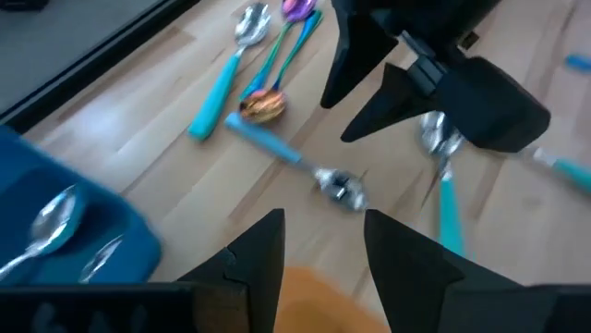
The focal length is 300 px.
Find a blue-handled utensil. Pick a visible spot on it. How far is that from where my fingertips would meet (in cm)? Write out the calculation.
Where the fingertips would meet: pixel (325, 221), depth ≈ 11.0 cm
Blue-handled utensil: pixel (342, 186), depth ≈ 26.3 cm
Forward = object depth - fingertip depth = 26.3 - 11.0 = 15.3 cm
Right of the fingertips ≈ 2.8 cm
Down from the fingertips ≈ -0.4 cm
Total distance = √(forward² + right² + down²) = √(15.3² + 2.8² + (-0.4)²) = 15.6 cm
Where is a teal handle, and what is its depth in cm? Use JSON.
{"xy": [201, 126], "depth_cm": 28.4}
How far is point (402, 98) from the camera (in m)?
0.185
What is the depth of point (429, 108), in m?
0.193
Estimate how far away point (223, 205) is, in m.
0.259
